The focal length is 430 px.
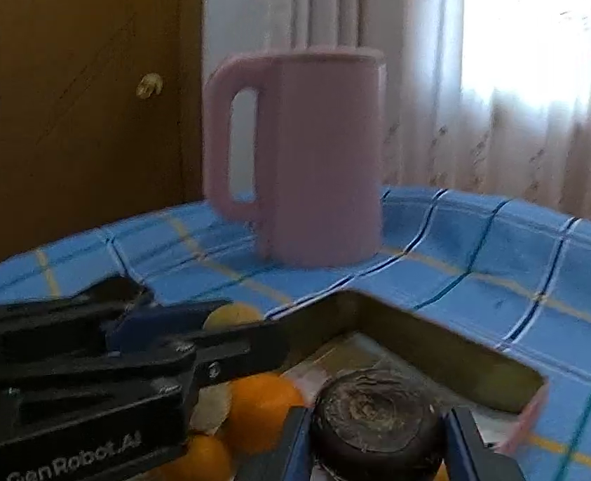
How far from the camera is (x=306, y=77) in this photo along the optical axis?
0.374m

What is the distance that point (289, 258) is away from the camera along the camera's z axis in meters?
0.428

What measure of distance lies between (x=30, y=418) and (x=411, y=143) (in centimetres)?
107.0

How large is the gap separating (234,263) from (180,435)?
35.0 cm

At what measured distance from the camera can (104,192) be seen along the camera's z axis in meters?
1.024

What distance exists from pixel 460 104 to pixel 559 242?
77.5cm

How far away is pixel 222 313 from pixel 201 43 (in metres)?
1.000

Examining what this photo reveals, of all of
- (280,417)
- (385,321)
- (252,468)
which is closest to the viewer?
(252,468)

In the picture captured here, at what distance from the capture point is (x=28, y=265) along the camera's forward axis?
40.2 centimetres

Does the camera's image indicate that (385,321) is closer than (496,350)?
No

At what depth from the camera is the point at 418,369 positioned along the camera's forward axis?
0.824ft

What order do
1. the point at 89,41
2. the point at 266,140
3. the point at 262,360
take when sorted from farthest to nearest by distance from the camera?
the point at 89,41 → the point at 266,140 → the point at 262,360

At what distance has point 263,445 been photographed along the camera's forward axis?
7.42 inches

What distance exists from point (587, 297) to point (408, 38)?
0.835 m

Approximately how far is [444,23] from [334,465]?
3.596 ft

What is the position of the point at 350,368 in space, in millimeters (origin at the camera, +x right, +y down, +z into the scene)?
(34, 81, 265)

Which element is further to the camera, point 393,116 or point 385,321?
point 393,116

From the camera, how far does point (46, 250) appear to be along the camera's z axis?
426 mm

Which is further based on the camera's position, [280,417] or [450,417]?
[280,417]

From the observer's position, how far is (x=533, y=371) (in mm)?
185

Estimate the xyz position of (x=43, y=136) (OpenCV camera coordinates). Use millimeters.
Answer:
(-621, -271, 903)

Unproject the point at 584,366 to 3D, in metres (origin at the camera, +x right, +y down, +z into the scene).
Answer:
(0.202, 0.085, 0.243)

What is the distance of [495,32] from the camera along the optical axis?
97.7cm
